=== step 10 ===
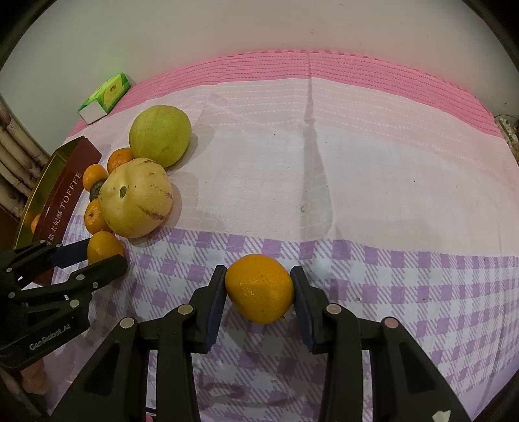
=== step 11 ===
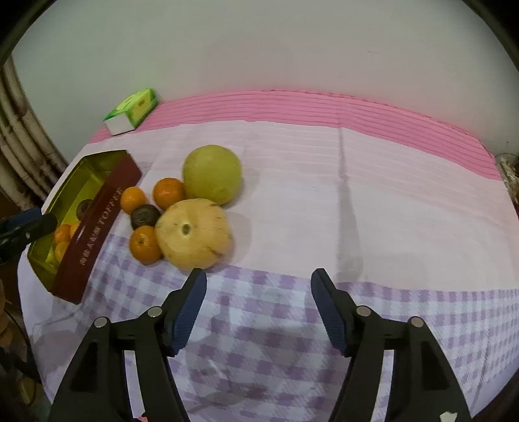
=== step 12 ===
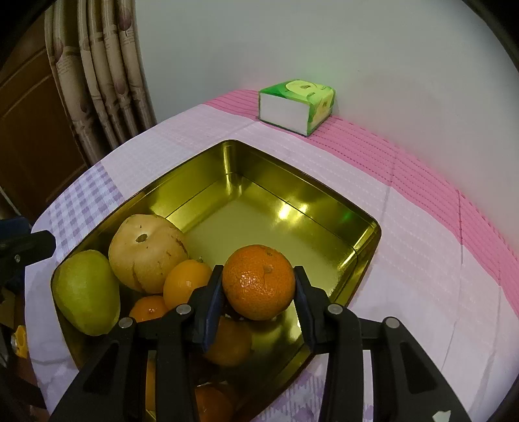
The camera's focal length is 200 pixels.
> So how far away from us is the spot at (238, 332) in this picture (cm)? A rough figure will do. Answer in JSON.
{"answer_cm": 11}
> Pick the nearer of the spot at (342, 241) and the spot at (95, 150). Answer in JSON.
{"answer": "spot at (342, 241)"}
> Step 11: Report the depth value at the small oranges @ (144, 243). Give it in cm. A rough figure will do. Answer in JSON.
{"answer_cm": 17}
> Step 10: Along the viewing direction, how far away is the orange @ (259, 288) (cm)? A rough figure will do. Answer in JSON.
{"answer_cm": 9}
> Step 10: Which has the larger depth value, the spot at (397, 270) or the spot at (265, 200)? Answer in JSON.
{"answer": "spot at (265, 200)"}
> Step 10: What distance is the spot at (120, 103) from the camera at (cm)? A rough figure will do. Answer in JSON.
{"answer_cm": 34}
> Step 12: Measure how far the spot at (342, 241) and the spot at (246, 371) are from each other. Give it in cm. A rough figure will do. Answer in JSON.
{"answer_cm": 14}
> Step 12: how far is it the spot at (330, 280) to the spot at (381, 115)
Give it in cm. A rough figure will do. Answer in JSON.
{"answer_cm": 32}
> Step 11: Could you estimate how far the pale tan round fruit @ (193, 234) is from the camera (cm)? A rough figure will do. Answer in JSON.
{"answer_cm": 16}
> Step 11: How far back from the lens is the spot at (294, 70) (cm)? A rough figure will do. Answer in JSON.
{"answer_cm": 33}
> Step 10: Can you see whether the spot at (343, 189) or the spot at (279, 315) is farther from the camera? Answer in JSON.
{"answer": "spot at (343, 189)"}
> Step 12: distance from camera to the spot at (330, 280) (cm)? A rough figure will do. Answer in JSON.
{"answer_cm": 16}
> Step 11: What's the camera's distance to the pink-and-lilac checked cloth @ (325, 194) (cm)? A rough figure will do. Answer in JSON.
{"answer_cm": 21}
